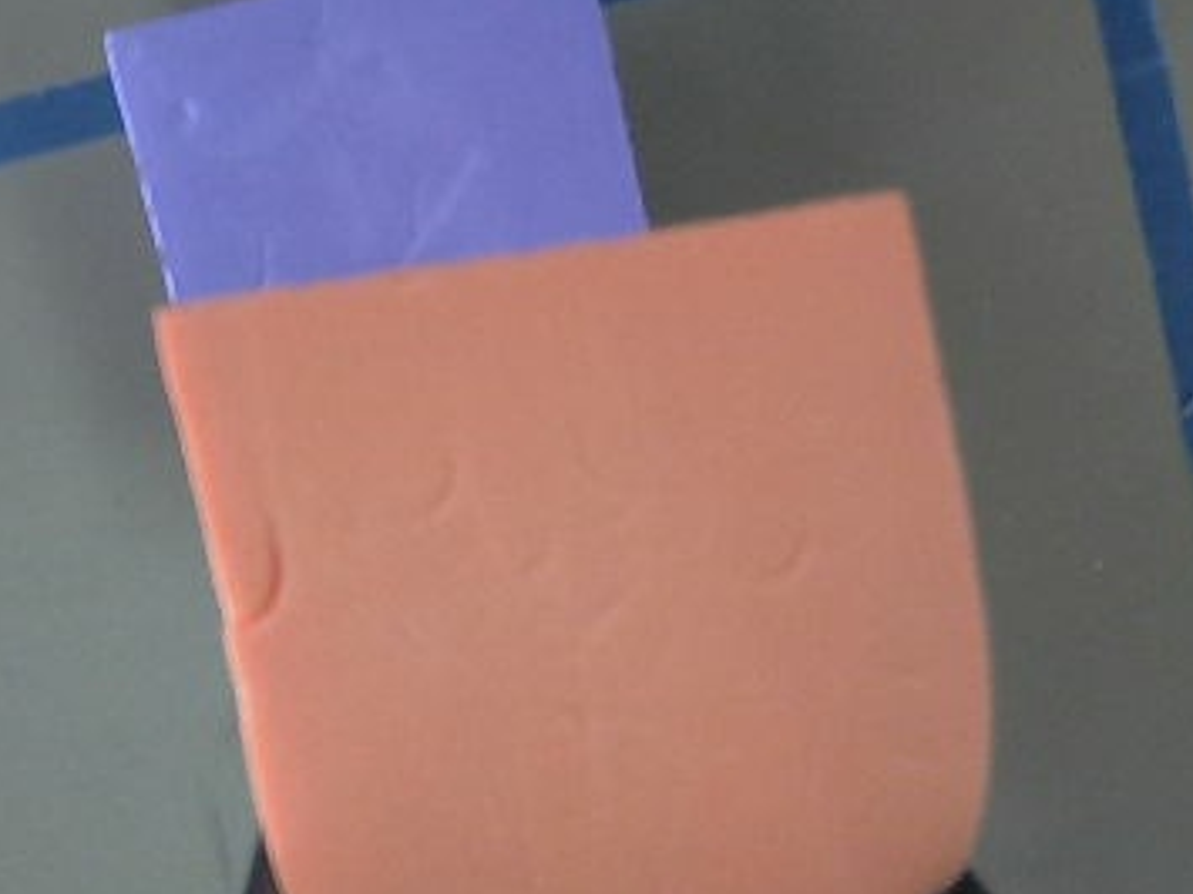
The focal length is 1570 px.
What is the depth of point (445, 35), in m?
0.19
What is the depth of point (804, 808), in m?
0.13
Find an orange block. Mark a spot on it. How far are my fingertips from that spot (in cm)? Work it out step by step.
Where the fingertips would meet: at (597, 850), depth ≈ 15.9 cm
Orange block: at (586, 532), depth ≈ 12.5 cm
Forward = object depth − fingertip depth = 12.5 − 15.9 = -3.4 cm
Right of the fingertips ≈ -0.3 cm
Down from the fingertips ≈ -3.4 cm
Total distance = √(forward² + right² + down²) = √((-3.4)² + (-0.3)² + (-3.4)²) = 4.8 cm
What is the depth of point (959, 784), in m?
0.13
